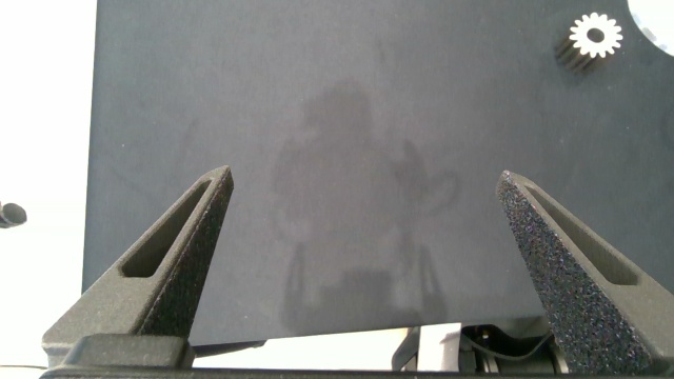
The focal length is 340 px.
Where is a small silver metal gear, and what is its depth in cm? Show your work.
Pixel: (591, 42)
Opposite edges: (575, 23), (600, 58)
Size in the image = sqrt((600 - 575)**2 + (58 - 23)**2) = 43 px
Real size ~ 3.7 cm
Depth = focal length * real size / size in the image = 340 * 3.7 / 43 = 29.3 cm
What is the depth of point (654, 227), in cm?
28.7
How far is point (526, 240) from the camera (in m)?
0.107
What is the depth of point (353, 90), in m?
0.328
